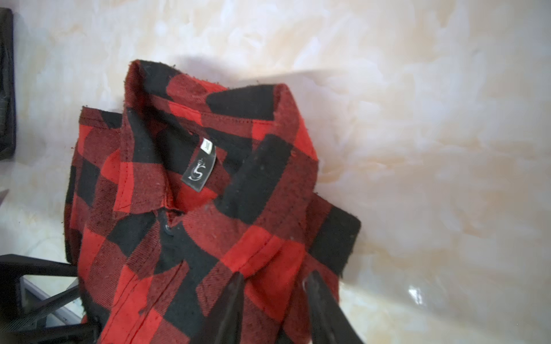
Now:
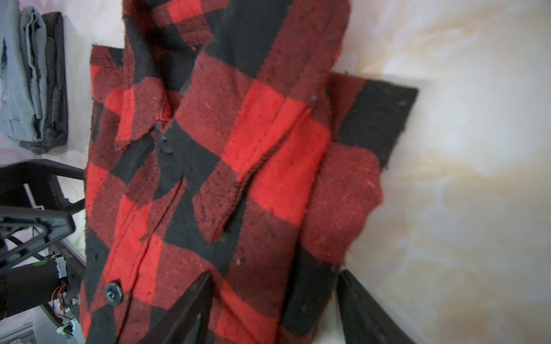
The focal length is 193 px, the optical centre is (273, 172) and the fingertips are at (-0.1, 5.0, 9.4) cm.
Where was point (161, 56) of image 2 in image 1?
[158, 133]
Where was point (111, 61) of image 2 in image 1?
[103, 122]
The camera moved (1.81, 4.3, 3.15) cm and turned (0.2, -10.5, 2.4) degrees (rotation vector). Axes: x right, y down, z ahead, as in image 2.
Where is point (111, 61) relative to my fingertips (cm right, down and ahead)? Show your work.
Match in image 1: (103, 122)
Lens distortion: small
Without the rotation = (103, 122) rotated by (-0.2, 10.5, -2.4) degrees = (156, 135)
Parallax in y = 135 - 61 = 74 px
Pixels from centre = 135 - 172 = -37 px
Depth = (focal length * move down - pixels from centre * move ahead) / parallax = (193 * 4.3 - (-37) * 3.15) / 74 = (829.9 - (-116.55)) / 74 = 946.45 / 74 = 12.8 cm
Right of the camera ~ -10.8 cm
Down from the camera ~ -6.9 cm
From the fingertips = (right, down, depth) - fingertips = (-10.8, -6.9, 12.8) - (-0.1, 5.0, 9.4) = (-10.7, -11.9, 3.4) cm
If I closed now, would that point be between the fingertips? no
